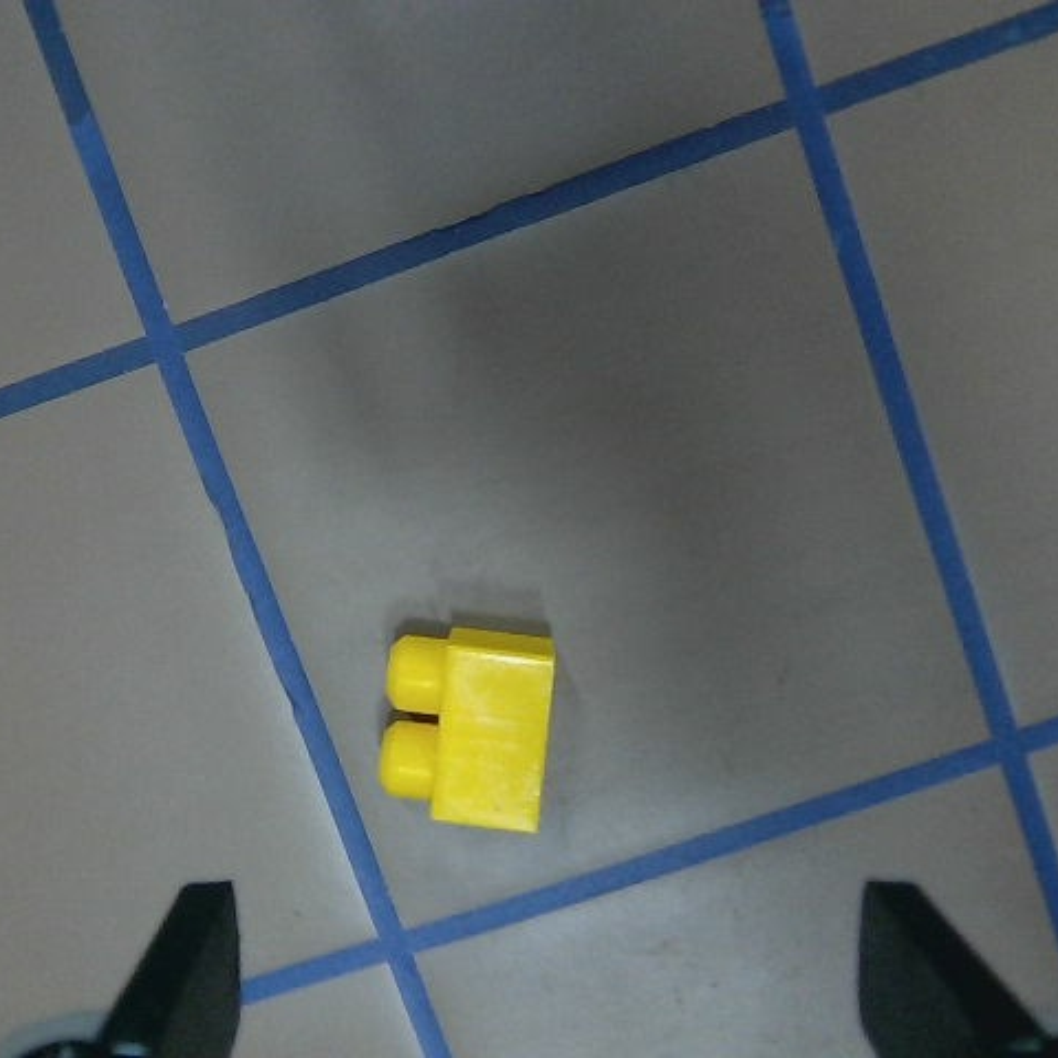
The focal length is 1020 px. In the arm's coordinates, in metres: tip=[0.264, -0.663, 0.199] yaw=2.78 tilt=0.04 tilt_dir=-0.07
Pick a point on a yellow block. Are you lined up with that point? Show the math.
Yellow block: at (472, 759)
Going straight down, the gripper lands at: (533, 633)
Offset right in the image: about -0.021 m
Offset up in the image: about -0.041 m
Image right, in the arm's axes = (cos(yaw), sin(yaw)) = (cos(2.78), sin(2.78)) = (-0.935, 0.354)
Image up, in the arm's axes = (-sin(yaw), cos(yaw)) = (-0.354, -0.935)
Move = offset right * image right + offset up * image up = -0.021 * (-0.935, 0.354) + (-0.041) * (-0.354, -0.935) = (0.034, 0.031) m
Target = tip + move = (0.264, -0.663) + (0.034, 0.031) = (0.298, -0.632) m
Length of the move = sqrt(0.034^2 + 0.031^2) = 0.046 m
Lined up (within 0.02 m)? 0.046 >= 0.02, so no
